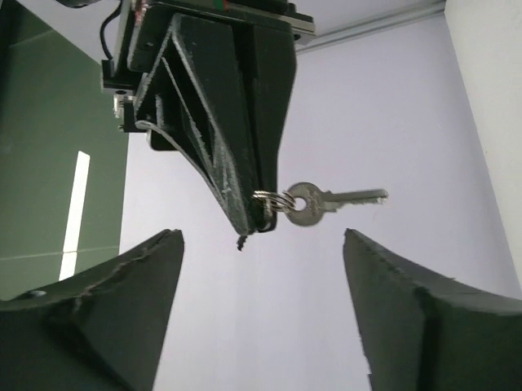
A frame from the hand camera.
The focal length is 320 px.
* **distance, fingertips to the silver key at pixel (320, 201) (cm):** 5
